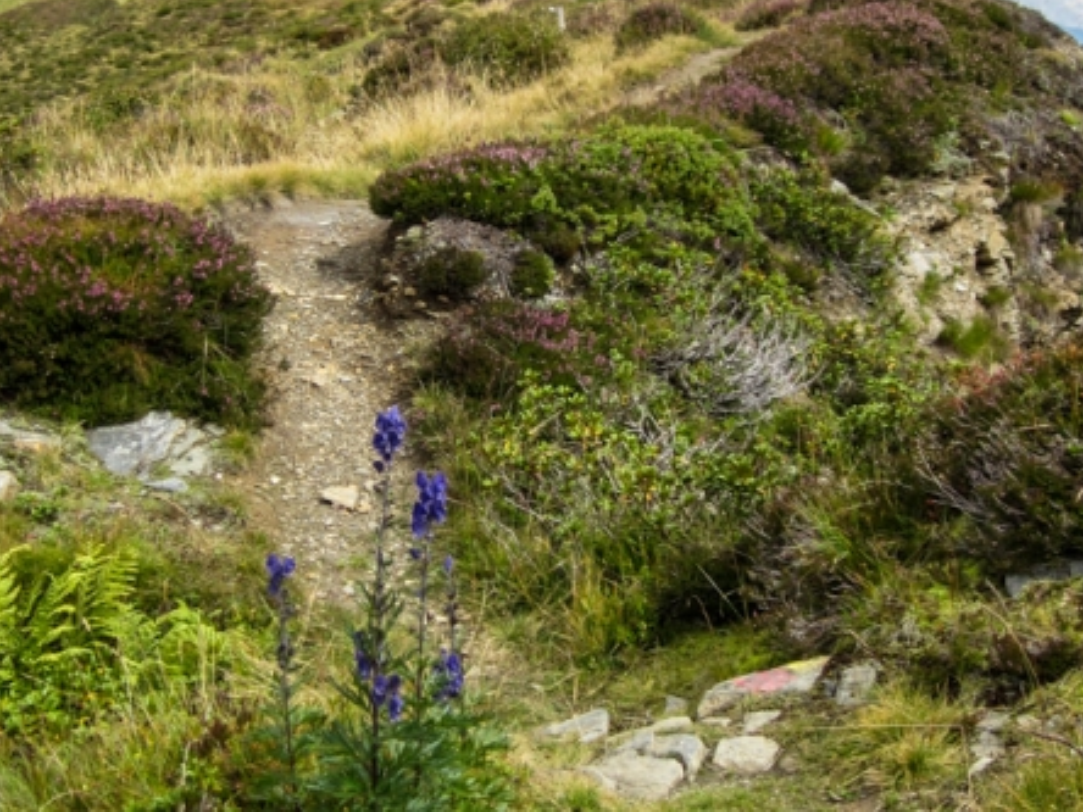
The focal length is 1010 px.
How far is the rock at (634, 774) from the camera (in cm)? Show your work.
Edges: (585, 769), (682, 782)
Physical size ≈ 34.3 cm
Size in pixels = sqrt((682 - 585)^2 + (782 - 769)^2) = 98 px
Distance from the camera = focal length * physical size / size in pixels = 1010 * 34.3 / 98 = 353.5 cm
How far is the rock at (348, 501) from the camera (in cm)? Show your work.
Edges: (318, 494), (370, 501)
Physical size ≈ 32.7 cm
Size in pixels = sqrt((370 - 318)^2 + (501 - 494)^2) = 52 px
Distance from the camera = focal length * physical size / size in pixels = 1010 * 32.7 / 52 = 635.1 cm
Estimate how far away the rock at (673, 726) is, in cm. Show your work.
Edges: (650, 727), (692, 722)
Physical size ≈ 16.9 cm
Size in pixels = sqrt((692 - 650)^2 + (727 - 722)^2) = 42 px
Distance from the camera = focal length * physical size / size in pixels = 1010 * 16.9 / 42 = 406.4 cm
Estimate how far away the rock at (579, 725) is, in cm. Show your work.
Edges: (541, 737), (609, 714)
Physical size ≈ 29.9 cm
Size in pixels = sqrt((609 - 541)^2 + (737 - 714)^2) = 72 px
Distance from the camera = focal length * physical size / size in pixels = 1010 * 29.9 / 72 = 419.4 cm
